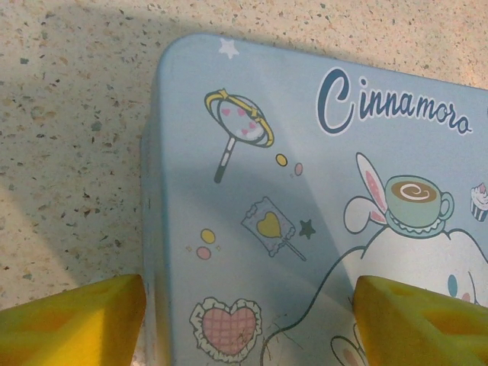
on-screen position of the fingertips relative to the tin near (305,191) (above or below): Below.
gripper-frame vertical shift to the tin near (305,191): Up by 3.1 centimeters.
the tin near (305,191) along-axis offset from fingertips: 0.9 centimeters.
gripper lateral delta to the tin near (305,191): Right by 1.6 centimeters.
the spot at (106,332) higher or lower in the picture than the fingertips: Lower.
